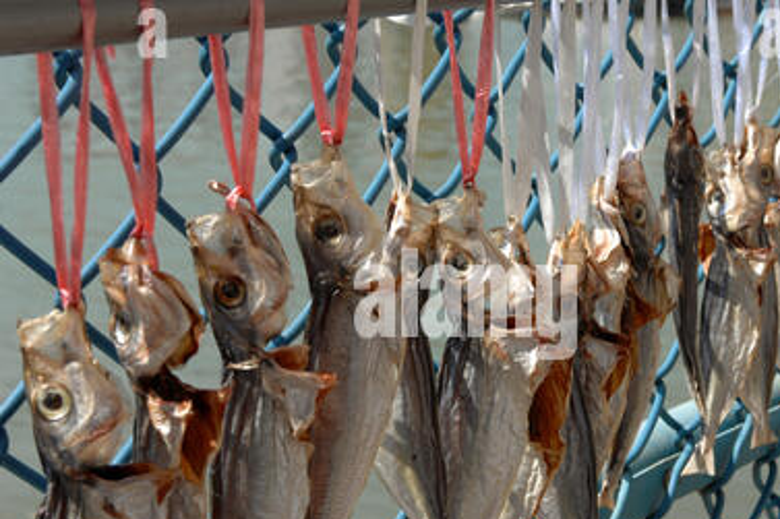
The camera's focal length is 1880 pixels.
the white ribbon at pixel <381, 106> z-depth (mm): 906
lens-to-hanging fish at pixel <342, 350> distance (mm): 853
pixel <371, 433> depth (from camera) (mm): 855
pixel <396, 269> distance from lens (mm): 860
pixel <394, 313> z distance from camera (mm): 855
